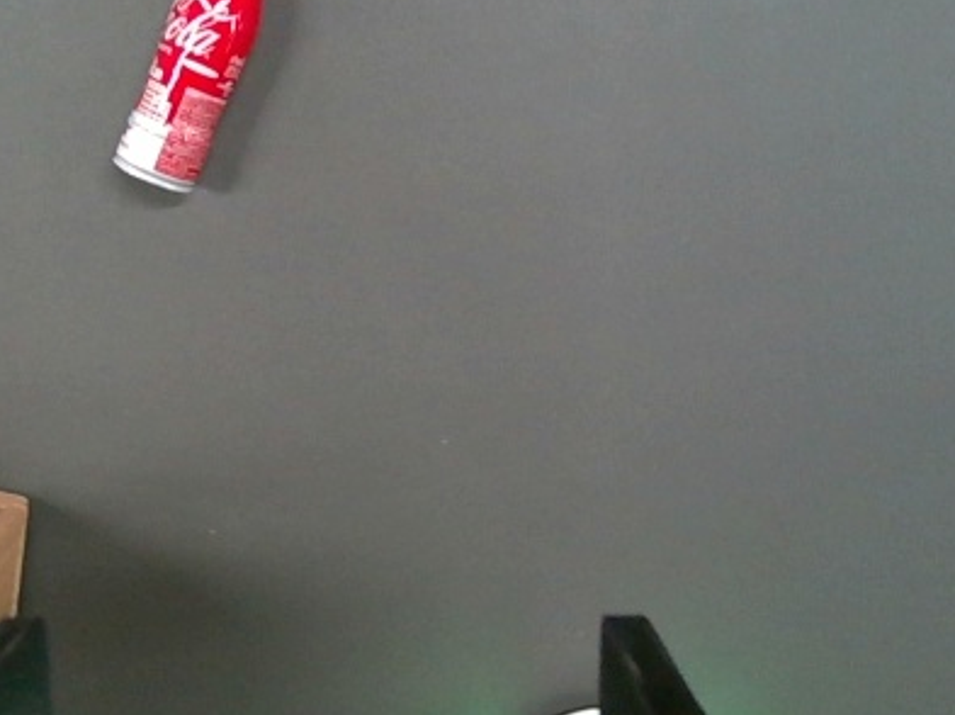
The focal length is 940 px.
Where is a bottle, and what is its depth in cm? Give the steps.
Pixel: (212, 20)
Opposite edges: (168, 19), (249, 52)
Apparent size = √((249 - 168)² + (52 - 19)²) = 87 px
Physical size ≈ 5.3 cm
Distance from the camera = focal length · physical size / apparent size = 940 · 5.3 / 87 = 57.3 cm
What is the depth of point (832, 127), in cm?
62.6
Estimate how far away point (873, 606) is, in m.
0.70
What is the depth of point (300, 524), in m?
0.68
